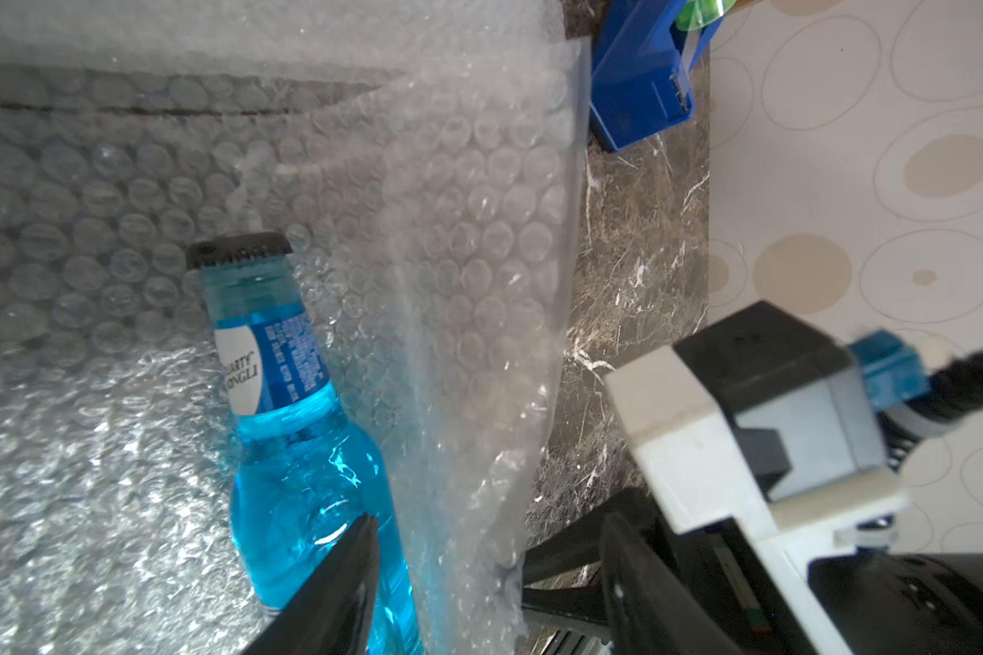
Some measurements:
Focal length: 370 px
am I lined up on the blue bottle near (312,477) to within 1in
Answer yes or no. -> No.
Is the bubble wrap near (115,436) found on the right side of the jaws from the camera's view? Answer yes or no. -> No.
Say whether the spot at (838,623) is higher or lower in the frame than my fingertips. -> Lower.
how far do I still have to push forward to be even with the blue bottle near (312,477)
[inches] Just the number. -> 0.9
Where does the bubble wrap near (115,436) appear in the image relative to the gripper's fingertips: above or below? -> Above.
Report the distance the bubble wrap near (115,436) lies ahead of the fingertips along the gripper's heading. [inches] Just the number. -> 1.2
